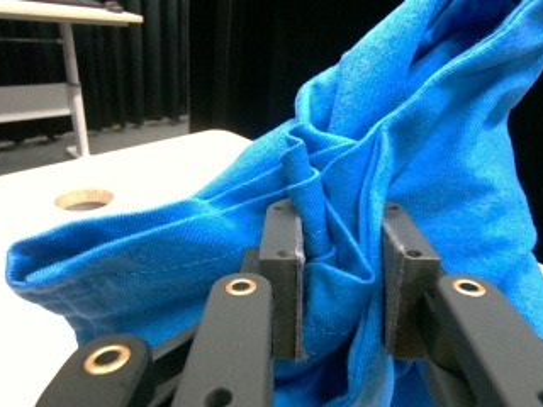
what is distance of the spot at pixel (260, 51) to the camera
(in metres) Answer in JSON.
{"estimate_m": 1.568}
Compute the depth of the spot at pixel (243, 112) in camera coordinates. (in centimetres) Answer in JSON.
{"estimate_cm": 164.6}
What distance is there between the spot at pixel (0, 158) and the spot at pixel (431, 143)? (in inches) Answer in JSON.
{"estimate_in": 90.7}
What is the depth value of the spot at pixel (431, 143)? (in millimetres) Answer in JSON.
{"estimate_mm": 91}
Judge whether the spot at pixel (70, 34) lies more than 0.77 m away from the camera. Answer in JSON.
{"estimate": true}
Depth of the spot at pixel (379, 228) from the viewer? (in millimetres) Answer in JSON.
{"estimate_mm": 85}
